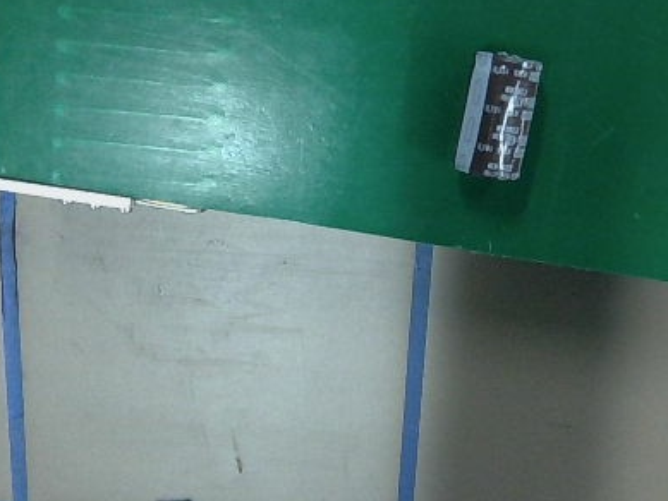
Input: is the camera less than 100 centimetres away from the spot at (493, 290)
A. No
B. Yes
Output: B.
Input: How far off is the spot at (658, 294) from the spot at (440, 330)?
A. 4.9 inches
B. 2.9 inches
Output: A.
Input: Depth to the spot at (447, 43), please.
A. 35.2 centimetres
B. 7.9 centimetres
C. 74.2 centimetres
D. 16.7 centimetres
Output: A.
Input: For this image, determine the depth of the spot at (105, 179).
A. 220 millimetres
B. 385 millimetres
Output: B.
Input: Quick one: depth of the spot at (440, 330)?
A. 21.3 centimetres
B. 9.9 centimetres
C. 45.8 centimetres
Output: C.
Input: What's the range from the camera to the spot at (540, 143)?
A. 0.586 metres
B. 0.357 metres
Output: B.
